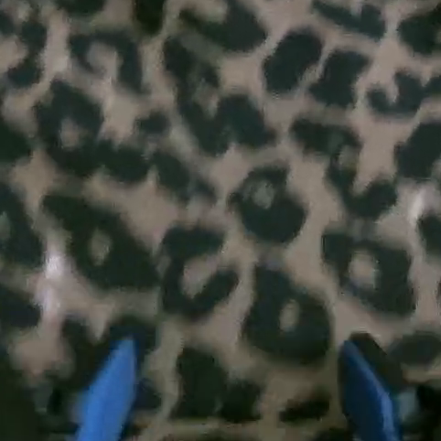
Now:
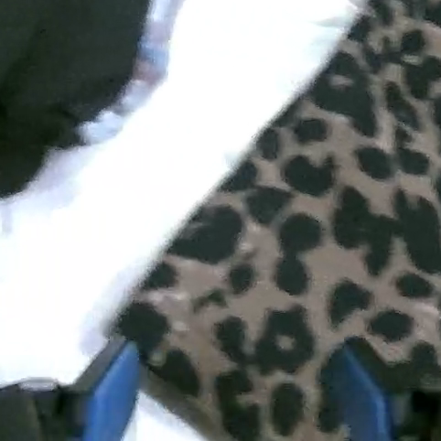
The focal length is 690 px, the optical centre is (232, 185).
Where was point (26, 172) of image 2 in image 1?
out of view
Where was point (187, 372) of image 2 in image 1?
out of view
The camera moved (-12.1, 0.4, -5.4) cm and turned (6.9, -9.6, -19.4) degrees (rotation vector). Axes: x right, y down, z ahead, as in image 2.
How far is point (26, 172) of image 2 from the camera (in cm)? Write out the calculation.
Match in image 1: out of view, so can't triangulate
Estimated depth ≈ 20.9 cm
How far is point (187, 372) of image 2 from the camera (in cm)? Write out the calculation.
Match in image 1: out of view, so can't triangulate
Estimated depth ≈ 19.8 cm
